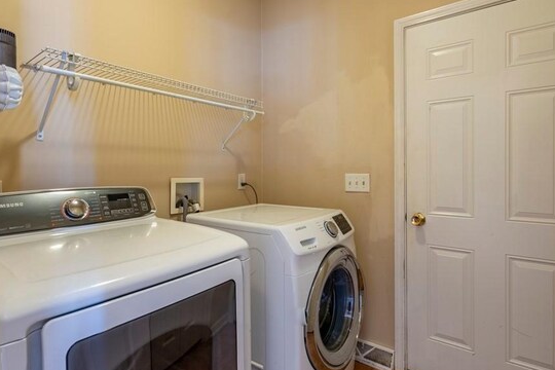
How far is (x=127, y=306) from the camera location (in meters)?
0.67

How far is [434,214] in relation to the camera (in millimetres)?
1701

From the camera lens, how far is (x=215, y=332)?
929mm

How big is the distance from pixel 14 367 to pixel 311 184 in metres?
1.81

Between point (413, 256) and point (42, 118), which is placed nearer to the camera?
point (42, 118)

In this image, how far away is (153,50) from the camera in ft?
5.37

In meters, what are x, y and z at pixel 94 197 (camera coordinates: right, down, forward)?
(-0.71, 0.05, 1.16)

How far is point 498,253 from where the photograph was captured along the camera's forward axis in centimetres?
154

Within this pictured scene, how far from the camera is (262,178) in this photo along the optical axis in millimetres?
2409

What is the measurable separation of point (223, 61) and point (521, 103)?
1718mm

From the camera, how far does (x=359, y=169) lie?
1.95m

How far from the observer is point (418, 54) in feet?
5.63

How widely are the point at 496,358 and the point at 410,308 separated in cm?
44

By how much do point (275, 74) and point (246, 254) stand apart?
172cm

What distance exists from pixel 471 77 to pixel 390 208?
811 mm

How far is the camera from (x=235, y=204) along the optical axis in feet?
7.13

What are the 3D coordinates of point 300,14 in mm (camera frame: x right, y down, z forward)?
(166, -1236, 2188)

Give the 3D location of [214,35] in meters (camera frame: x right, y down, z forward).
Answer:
(-0.42, -0.99, 1.99)

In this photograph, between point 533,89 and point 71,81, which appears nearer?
point 71,81

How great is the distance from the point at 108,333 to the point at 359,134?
1704 mm

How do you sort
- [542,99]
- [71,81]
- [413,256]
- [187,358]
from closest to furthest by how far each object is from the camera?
[187,358] → [71,81] → [542,99] → [413,256]

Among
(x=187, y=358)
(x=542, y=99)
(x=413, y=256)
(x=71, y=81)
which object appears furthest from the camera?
(x=413, y=256)

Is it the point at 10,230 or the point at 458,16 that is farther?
the point at 458,16
